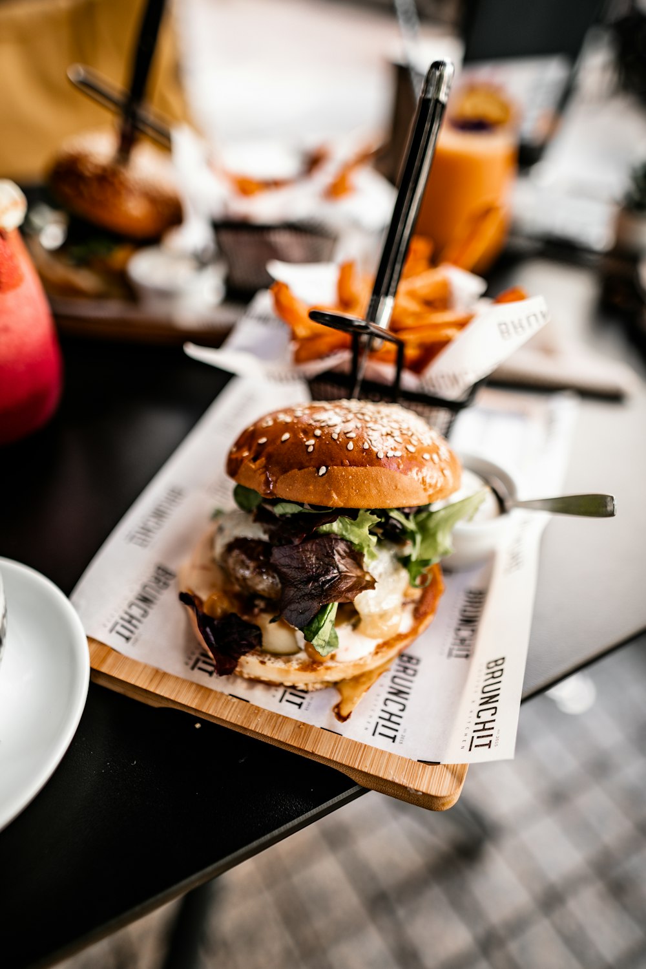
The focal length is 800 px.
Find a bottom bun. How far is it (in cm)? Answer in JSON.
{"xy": [302, 663], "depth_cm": 35.7}
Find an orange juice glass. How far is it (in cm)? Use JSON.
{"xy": [469, 190], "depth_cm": 62.2}
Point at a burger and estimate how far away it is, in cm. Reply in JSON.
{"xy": [324, 545], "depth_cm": 35.7}
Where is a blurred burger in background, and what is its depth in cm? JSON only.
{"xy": [100, 214], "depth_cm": 60.6}
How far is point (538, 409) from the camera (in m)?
0.540
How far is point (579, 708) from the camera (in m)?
0.691
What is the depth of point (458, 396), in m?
0.446
